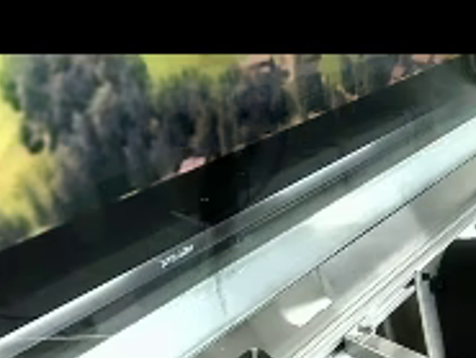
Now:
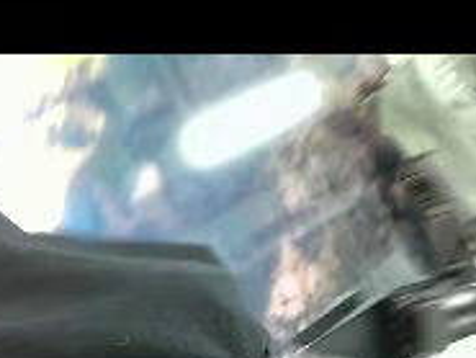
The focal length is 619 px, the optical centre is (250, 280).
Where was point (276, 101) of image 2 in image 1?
out of view
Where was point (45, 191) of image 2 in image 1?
out of view
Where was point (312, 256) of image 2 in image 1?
out of view
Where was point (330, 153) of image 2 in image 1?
out of view
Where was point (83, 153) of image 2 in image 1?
out of view
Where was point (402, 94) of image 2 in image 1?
out of view
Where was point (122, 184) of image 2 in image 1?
out of view
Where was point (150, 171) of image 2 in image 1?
out of view
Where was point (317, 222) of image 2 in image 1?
out of view
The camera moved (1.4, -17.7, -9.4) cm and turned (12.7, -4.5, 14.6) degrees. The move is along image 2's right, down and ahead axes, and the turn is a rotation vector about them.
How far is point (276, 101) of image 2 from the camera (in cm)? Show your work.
Same point in image 1: out of view, so can't triangulate
Depth by eye ≈ 67.2 cm
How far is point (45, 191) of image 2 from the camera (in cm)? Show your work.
Same point in image 1: out of view, so can't triangulate
Depth by eye ≈ 47.5 cm
